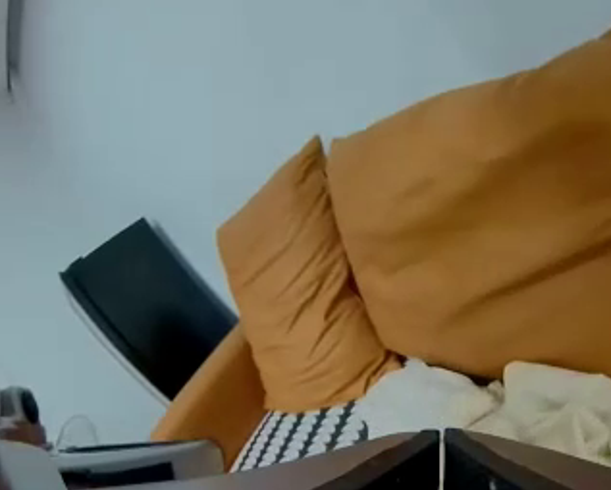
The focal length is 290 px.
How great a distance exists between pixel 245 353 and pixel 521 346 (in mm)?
613

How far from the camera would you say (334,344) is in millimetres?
469

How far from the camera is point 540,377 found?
17.2 cm

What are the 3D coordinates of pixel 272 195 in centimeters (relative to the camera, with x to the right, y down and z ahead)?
(-6.4, -9.3, 59.9)

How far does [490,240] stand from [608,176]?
112 mm

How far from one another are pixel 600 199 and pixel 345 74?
467mm

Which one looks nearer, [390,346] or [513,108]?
[513,108]

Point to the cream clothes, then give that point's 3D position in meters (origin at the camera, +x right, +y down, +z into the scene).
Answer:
[561, 409], at (0.183, 0.126, 0.138)

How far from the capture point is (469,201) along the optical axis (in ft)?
0.752

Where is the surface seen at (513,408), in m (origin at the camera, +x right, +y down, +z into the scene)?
(0.163, 0.138, 0.175)

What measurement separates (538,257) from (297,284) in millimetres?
397

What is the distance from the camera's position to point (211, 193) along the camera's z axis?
36.61 inches

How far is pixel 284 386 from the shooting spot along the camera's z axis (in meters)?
0.540

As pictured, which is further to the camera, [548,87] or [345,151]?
[345,151]

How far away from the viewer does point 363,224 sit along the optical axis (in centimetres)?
38.0

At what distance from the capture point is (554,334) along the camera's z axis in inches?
6.87

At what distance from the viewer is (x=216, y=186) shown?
89.1cm

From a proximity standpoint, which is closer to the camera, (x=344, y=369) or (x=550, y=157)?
(x=550, y=157)
